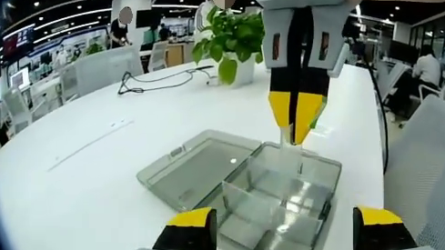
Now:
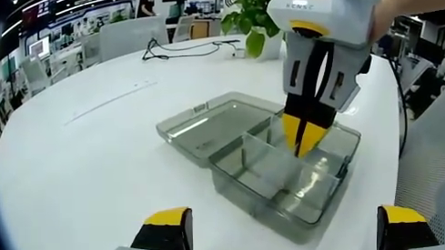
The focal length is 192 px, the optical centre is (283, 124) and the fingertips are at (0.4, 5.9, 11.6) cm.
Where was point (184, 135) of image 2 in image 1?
[164, 181]
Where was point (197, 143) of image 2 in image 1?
[178, 192]
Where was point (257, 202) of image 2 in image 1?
out of view
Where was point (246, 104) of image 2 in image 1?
[222, 142]
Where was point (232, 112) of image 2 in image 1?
[210, 152]
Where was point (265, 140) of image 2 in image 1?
[244, 183]
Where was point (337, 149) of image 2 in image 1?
[319, 182]
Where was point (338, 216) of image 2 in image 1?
out of view
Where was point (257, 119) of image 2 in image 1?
[234, 162]
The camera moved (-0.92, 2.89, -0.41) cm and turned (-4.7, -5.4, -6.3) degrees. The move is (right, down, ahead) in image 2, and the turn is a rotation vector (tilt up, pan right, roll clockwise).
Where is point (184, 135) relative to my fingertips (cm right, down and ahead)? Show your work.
Match in image 1: (164, 181)
Lens distortion: too large to triangulate
Depth ≈ 22.6 cm
Right of the camera ≈ -12.9 cm
Down from the camera ≈ 1.3 cm
Offset = (right, down, depth) - fingertips = (-12.9, 1.3, 22.6) - (0.4, 5.9, 11.6) = (-13.3, -4.6, 11.0) cm
Would the fingertips close on that exact spot? no
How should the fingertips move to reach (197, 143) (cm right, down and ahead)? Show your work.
Match in image 1: (178, 192)
Lens distortion: too large to triangulate
Depth ≈ 21.5 cm
Right of the camera ≈ -10.4 cm
Down from the camera ≈ 2.2 cm
Offset = (right, down, depth) - fingertips = (-10.4, 2.2, 21.5) - (0.4, 5.9, 11.6) = (-10.8, -3.7, 9.9) cm
Would the fingertips close on that exact spot? no
